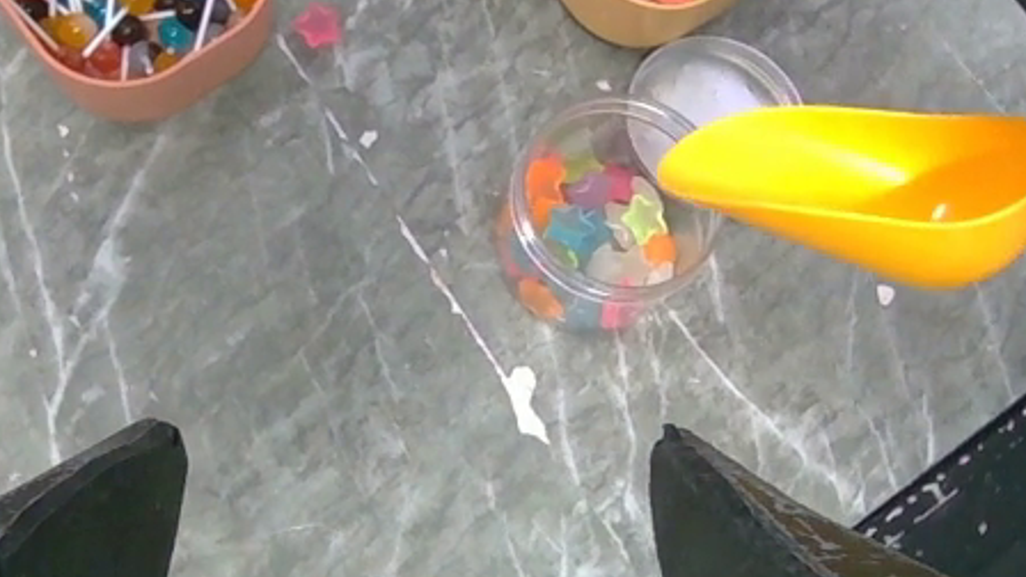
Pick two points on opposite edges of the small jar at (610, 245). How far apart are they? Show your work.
Real span ≈ 9.8 cm
Edge pixels: (572, 108), (632, 322)
Span in pixels = √((632 − 572)² + (322 − 108)²) = 222 px
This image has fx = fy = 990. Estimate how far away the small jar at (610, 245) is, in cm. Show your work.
Distance = focal length × real span ÷ span in pixels = 990 × 9.8 ÷ 222 = 43.7 cm
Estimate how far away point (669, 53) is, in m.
0.456
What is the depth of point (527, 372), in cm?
41.8
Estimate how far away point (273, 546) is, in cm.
38.7
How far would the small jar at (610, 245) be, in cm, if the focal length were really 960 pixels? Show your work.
Distance = focal length × real span ÷ span in pixels = 960 × 9.8 ÷ 222 = 42.4 cm
